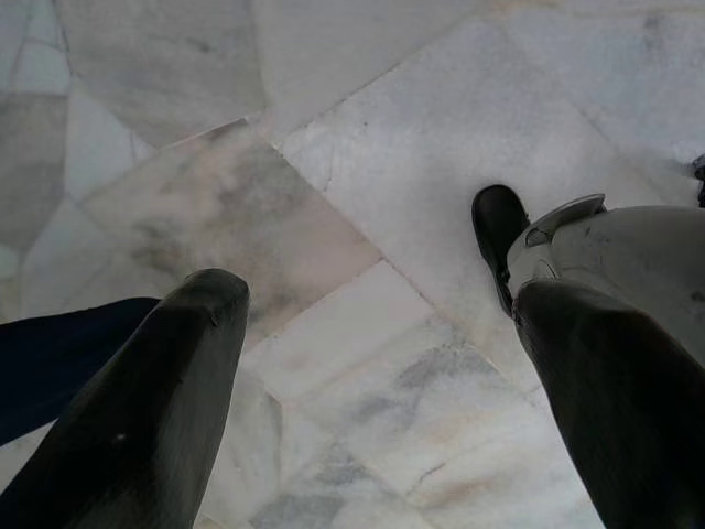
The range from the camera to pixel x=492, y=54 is 57 centimetres.
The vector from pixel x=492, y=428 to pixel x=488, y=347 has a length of 13 centimetres.
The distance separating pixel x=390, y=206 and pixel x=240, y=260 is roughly 25 centimetres.
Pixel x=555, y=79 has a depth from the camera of 57 centimetres.
